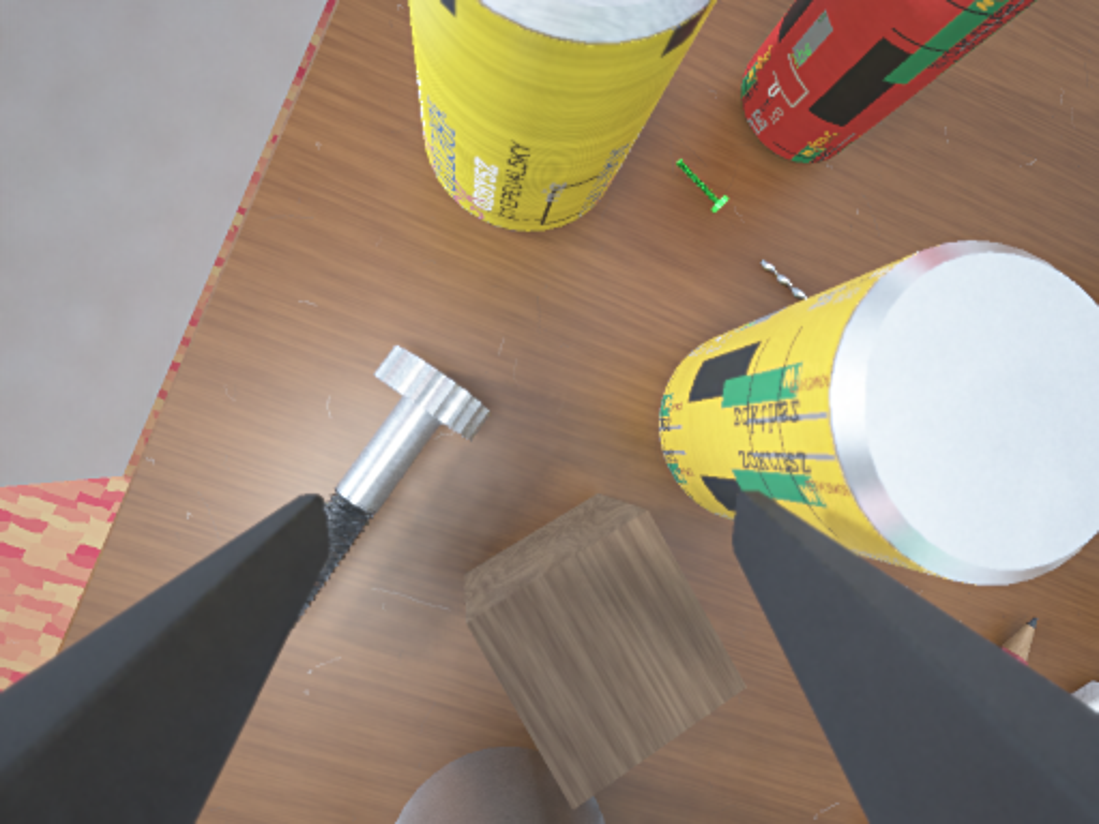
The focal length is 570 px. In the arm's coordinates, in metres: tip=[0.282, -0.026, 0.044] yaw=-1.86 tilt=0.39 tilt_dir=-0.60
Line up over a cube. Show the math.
Cube: at (597, 642)
Where the gripper would land: (500, 487)
Error right in the image ≈ 0.022 m
Error up in the image ≈ -0.038 m
Image right, in the arm's axes = (cos(yaw), sin(yaw)) = (cos(-1.86), sin(-1.86)) = (-0.285, -0.958)
Image up, in the arm's axes = (-sin(yaw), cos(yaw)) = (0.958, -0.285)
Move = error right × image right + error up × image up = 0.022 × (-0.285, -0.958) + (-0.038) × (0.958, -0.285) = (-0.043, -0.010) m
New position = tip + move = (0.282, -0.026) + (-0.043, -0.010) = (0.239, -0.036) m
Length of the move = √((-0.043)² + (-0.010)²) = 0.044 m
Lined up to begin with (within 0.02 m)? 0.044 ≥ 0.02, so no
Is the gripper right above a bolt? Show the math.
Bolt: at (393, 449)
Where the gripper would land: (500, 487)
Error right in the image ≈ -0.036 m
Error up in the image ≈ 0.014 m
Image right, in the arm's axes = (cos(yaw), sin(yaw)) = (cos(-1.86), sin(-1.86)) = (-0.285, -0.958)
Image up, in the arm's axes = (-sin(yaw), cos(yaw)) = (0.958, -0.285)
Move = error right × image right + error up × image up = -0.036 × (-0.285, -0.958) + 0.014 × (0.958, -0.285) = (0.024, 0.030) m
New position = tip + move = (0.282, -0.026) + (0.024, 0.030) = (0.306, 0.004) m
Length of the move = √(0.024² + 0.030²) = 0.038 m
Lined up (within 0.02 m)? 0.038 ≥ 0.02, so no
